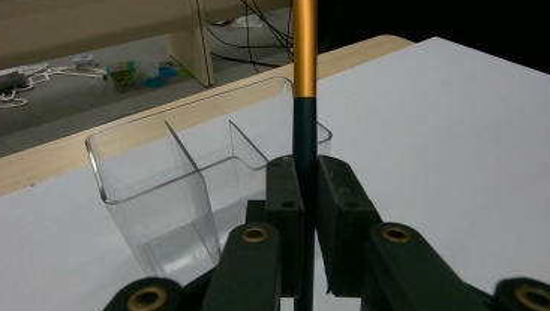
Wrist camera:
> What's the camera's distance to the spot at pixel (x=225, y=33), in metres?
2.397
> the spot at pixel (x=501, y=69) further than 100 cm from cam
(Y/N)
N
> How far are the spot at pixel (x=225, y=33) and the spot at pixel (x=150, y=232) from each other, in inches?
96.1
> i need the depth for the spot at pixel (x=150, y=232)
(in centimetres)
15.9
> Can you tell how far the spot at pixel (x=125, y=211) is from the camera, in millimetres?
143
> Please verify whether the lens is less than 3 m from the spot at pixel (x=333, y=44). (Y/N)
Y
